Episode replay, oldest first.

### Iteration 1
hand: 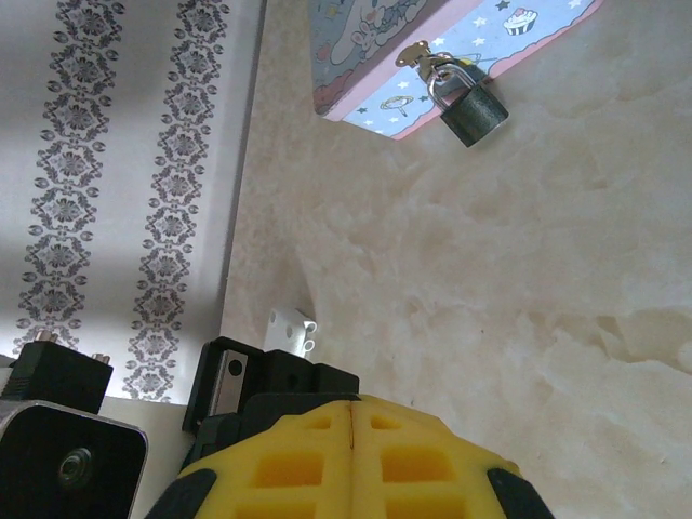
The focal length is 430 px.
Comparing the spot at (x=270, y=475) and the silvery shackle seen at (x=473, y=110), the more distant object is the silvery shackle seen at (x=473, y=110).

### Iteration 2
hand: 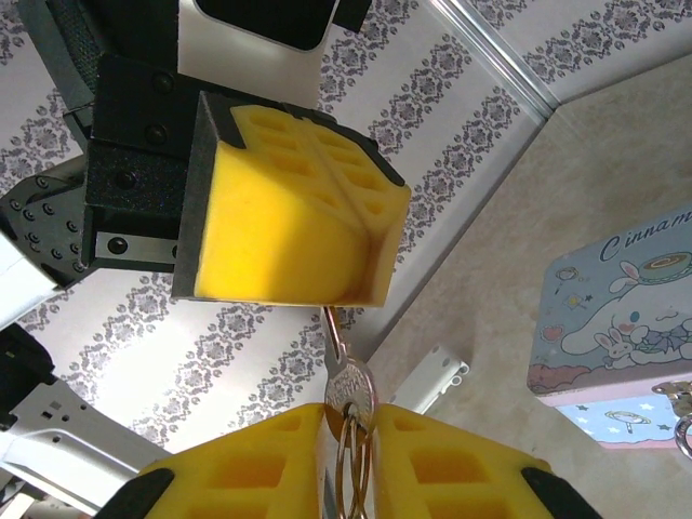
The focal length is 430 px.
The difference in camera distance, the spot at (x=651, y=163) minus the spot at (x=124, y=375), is -24 cm.
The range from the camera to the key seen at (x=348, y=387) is 9 cm.
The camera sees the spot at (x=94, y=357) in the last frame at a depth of 68 cm.

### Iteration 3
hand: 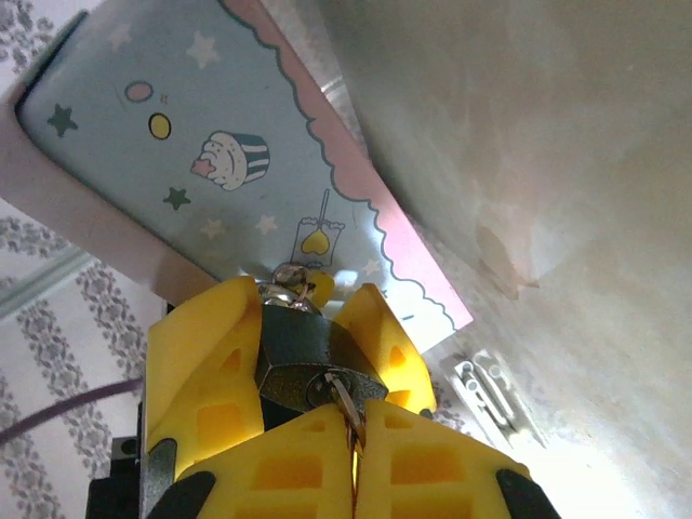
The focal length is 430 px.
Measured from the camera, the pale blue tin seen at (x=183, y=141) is 10 cm away.
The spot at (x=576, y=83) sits 6 cm from the camera.

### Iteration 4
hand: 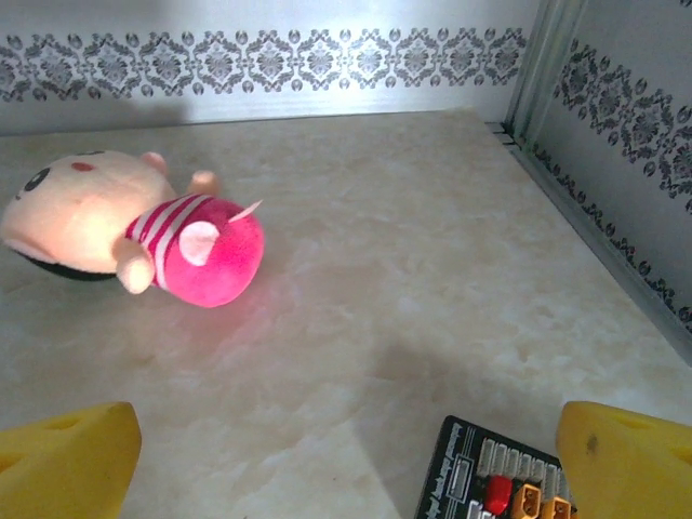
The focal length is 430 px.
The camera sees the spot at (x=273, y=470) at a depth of 25 cm.
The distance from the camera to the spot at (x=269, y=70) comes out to 51 cm.
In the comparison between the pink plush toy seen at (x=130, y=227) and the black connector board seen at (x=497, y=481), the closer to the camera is the black connector board.
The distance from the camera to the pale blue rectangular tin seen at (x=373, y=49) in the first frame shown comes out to 26 cm.
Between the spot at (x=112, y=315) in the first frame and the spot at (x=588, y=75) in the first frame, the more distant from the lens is the spot at (x=112, y=315) in the first frame.
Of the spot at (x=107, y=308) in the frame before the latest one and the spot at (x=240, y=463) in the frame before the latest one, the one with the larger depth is the spot at (x=107, y=308) in the frame before the latest one.
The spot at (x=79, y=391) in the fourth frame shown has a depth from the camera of 28 cm.
